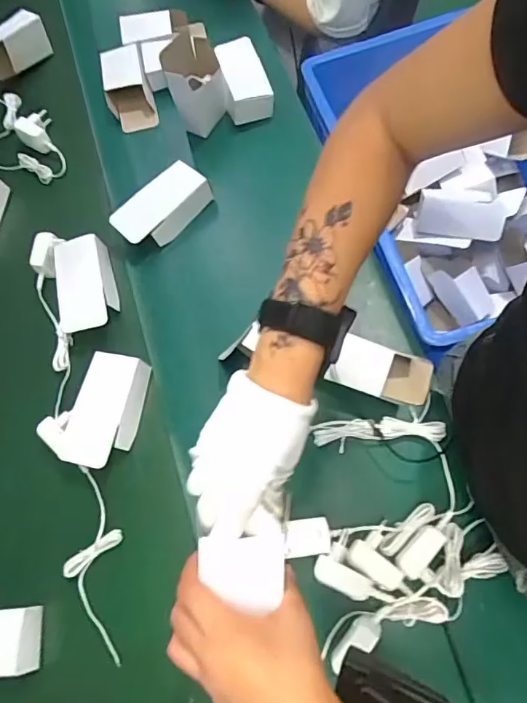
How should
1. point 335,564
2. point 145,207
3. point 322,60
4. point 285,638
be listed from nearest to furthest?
1. point 285,638
2. point 335,564
3. point 145,207
4. point 322,60

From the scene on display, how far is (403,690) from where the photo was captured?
0.31 meters

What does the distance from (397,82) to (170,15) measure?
0.73 metres

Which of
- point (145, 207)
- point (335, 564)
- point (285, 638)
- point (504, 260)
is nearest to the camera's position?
point (285, 638)

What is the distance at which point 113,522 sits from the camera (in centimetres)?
59.1

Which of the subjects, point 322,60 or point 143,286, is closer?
point 143,286

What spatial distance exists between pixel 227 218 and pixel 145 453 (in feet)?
1.33

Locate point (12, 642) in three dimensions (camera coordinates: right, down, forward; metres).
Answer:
(-0.277, 0.321, 0.538)

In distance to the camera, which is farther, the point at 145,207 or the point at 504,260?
the point at 504,260

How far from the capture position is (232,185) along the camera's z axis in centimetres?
81.5

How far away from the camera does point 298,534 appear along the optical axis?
21.82 inches

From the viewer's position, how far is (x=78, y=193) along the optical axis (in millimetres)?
815

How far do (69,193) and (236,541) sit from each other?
677 mm

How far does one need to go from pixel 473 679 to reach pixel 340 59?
2.891ft

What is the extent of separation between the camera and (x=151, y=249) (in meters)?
0.73

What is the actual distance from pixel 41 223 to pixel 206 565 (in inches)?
26.20

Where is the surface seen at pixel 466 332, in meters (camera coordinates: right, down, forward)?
(0.248, -0.024, 0.596)

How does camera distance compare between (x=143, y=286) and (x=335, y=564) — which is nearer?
(x=335, y=564)

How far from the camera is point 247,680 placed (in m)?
0.31

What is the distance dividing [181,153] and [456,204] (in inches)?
19.25

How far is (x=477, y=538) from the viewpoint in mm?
541

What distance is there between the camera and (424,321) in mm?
622

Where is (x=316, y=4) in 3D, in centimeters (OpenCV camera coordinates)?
(9.2, -60.2, 84.8)
